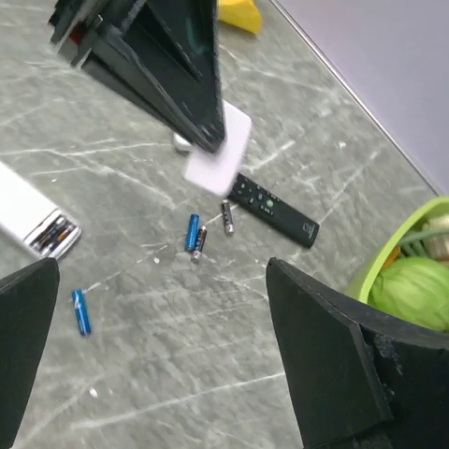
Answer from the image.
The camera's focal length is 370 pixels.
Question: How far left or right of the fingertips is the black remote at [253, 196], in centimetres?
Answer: 10.2 centimetres to the right

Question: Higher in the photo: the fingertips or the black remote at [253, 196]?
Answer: the black remote at [253, 196]

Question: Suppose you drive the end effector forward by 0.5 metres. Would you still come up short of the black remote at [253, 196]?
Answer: no

